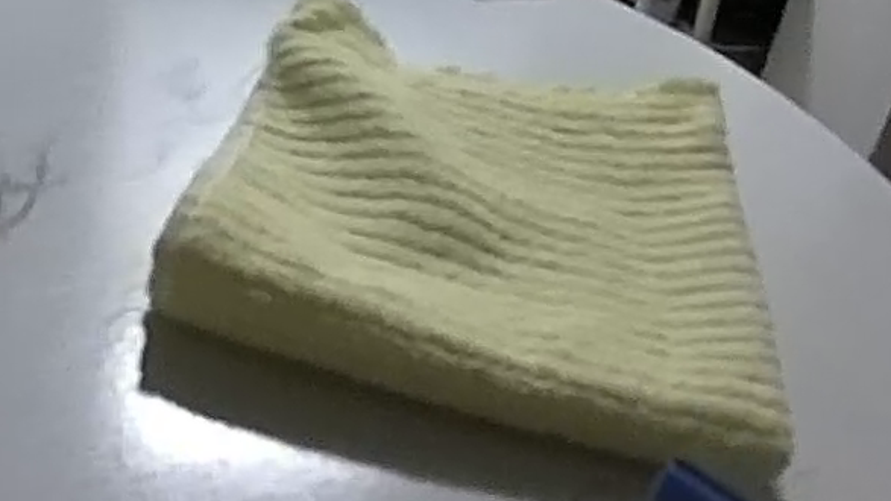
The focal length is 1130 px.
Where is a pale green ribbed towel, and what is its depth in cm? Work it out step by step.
Location: (541, 260)
Opposite edges: (211, 159), (763, 291)
Apparent span = sqrt((763 - 211)^2 + (291 - 159)^2) = 568 px
Actual span ≈ 16.9 cm
Distance from the camera = focal length * actual span / apparent span = 1130 * 16.9 / 568 = 33.6 cm
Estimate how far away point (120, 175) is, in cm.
34.7
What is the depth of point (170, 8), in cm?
45.5
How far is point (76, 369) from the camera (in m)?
0.271
